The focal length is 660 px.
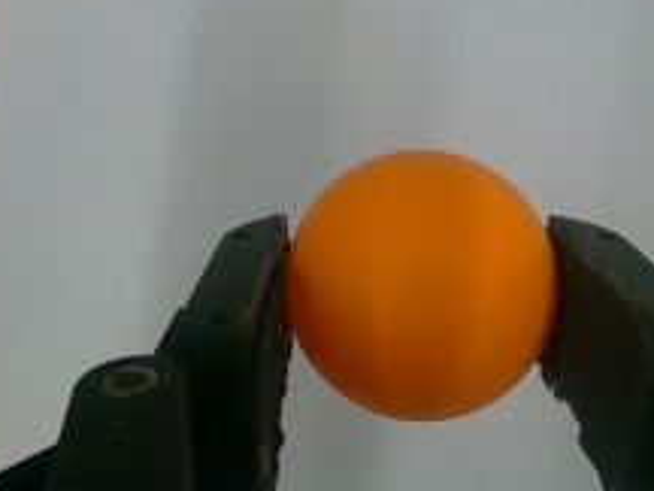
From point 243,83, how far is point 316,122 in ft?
0.125

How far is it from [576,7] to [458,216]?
0.198 metres

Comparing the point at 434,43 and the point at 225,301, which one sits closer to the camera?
the point at 225,301

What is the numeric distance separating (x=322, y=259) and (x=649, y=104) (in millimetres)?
197

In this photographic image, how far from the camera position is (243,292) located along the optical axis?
7.8cm

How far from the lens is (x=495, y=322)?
79mm

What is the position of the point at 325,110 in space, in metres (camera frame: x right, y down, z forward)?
(0.000, -0.056, 0.271)

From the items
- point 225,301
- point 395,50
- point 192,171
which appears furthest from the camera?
point 192,171

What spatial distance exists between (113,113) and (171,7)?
0.055m

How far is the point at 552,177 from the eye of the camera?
0.794 feet

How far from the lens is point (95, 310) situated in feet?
0.996

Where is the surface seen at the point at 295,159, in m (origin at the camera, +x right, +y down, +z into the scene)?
(-0.013, -0.036, 0.275)

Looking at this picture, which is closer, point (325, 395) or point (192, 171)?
point (325, 395)

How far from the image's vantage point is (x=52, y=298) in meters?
0.311

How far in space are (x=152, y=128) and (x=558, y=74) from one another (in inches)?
6.86

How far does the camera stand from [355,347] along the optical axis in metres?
0.081

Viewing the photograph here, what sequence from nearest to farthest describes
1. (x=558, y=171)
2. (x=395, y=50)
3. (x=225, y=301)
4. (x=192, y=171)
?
(x=225, y=301) < (x=558, y=171) < (x=395, y=50) < (x=192, y=171)

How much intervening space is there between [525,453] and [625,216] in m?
0.095

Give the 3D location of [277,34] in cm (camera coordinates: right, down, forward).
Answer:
(-2.1, -9.0, 27.9)

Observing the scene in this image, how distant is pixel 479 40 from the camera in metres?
0.252

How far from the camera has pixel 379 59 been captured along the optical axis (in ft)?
0.868

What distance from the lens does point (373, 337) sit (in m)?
0.080

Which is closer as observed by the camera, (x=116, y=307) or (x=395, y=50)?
(x=395, y=50)
